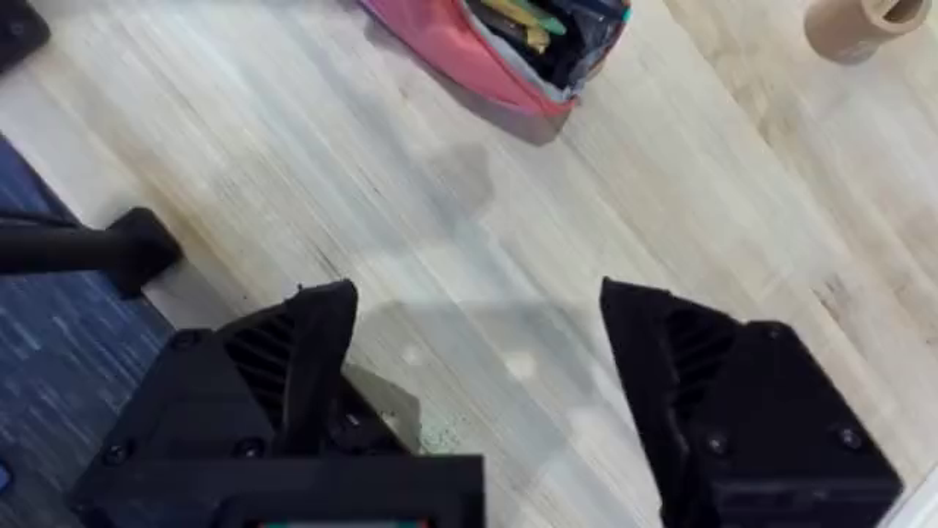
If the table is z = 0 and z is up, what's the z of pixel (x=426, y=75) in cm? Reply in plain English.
Its height is 0.0 centimetres.

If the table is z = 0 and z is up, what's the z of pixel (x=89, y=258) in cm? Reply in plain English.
It's 7.3 centimetres up.

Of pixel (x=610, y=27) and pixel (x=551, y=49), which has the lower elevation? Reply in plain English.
Pixel (x=551, y=49) is lower.

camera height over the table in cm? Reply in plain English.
It's 41.0 centimetres up.

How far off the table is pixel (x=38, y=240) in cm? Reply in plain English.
Its height is 11.7 centimetres.

